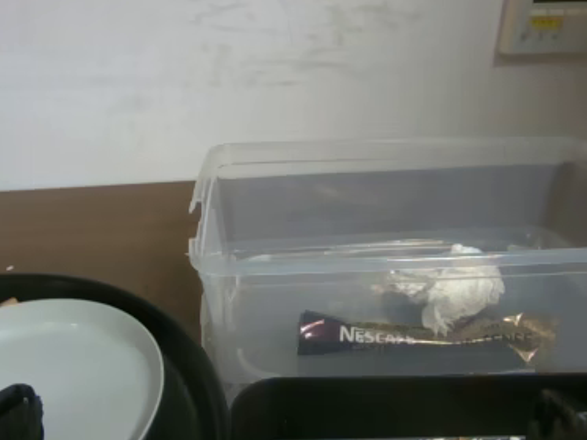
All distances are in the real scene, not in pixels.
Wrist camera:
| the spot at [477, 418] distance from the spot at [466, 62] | 0.45 m. |
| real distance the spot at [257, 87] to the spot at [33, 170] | 0.28 m. |
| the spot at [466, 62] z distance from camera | 0.61 m. |
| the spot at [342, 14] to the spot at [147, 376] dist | 0.43 m. |
